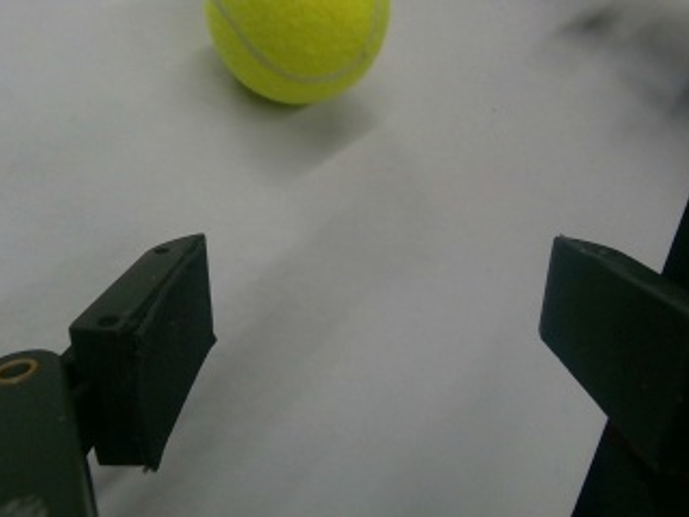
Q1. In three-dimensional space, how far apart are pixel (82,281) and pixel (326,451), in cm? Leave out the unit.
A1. 8.7

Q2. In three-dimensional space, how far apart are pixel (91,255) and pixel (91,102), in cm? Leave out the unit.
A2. 6.0

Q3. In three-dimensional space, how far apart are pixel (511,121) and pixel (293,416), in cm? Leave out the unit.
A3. 19.3

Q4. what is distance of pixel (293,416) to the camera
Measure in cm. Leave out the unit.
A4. 13.9

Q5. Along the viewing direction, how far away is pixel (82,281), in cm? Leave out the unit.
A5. 13.4

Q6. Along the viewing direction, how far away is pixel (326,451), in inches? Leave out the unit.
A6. 5.4

